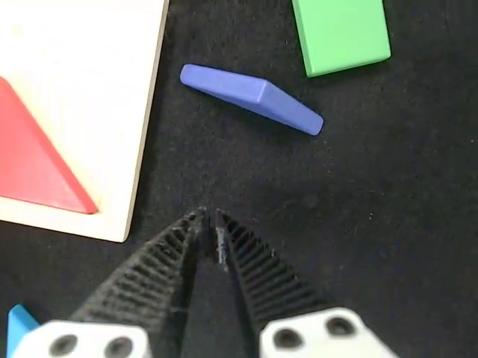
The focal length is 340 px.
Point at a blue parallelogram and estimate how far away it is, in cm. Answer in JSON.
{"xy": [250, 98], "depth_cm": 13.0}
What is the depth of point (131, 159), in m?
0.152
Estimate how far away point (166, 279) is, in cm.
9.4
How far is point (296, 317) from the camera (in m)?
0.080
